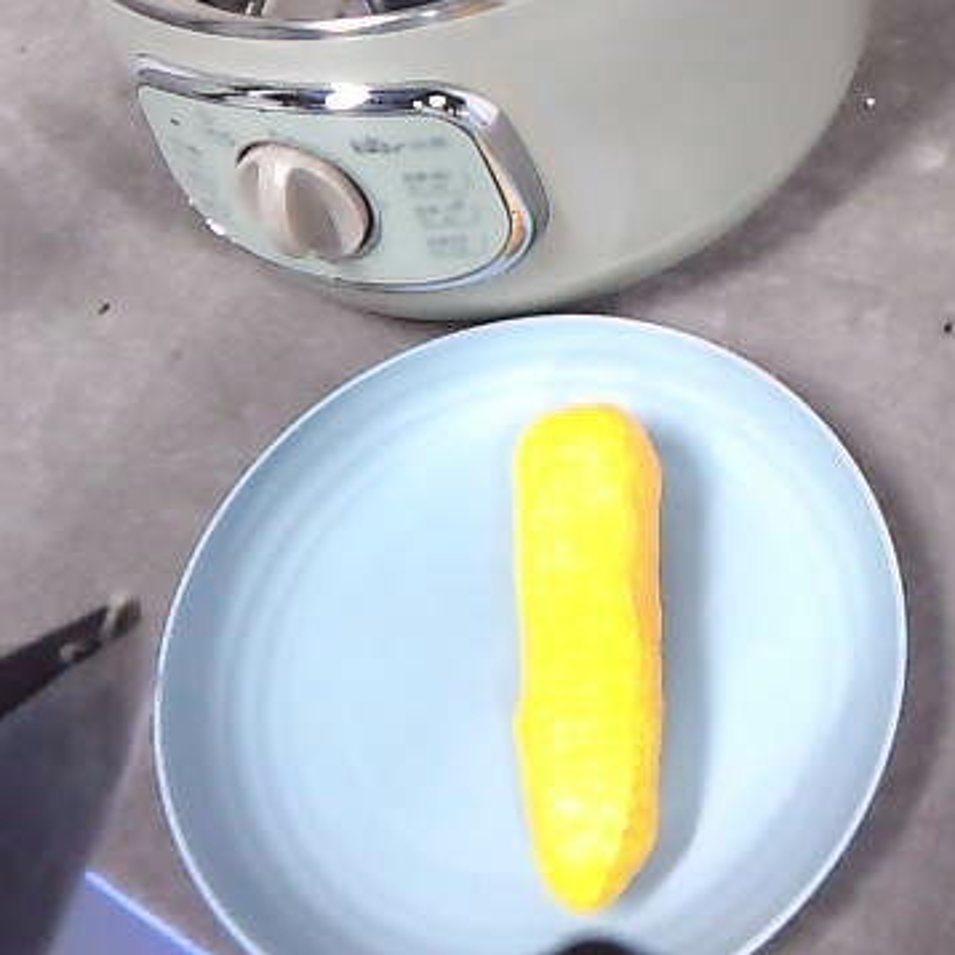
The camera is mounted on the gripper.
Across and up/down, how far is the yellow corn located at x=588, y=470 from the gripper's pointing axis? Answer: Right by 0.4 centimeters, down by 6.1 centimeters
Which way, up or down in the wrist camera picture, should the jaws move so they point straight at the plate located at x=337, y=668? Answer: Down
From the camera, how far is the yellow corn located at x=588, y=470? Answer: 32.0 centimeters
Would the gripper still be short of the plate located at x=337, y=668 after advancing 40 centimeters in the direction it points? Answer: No
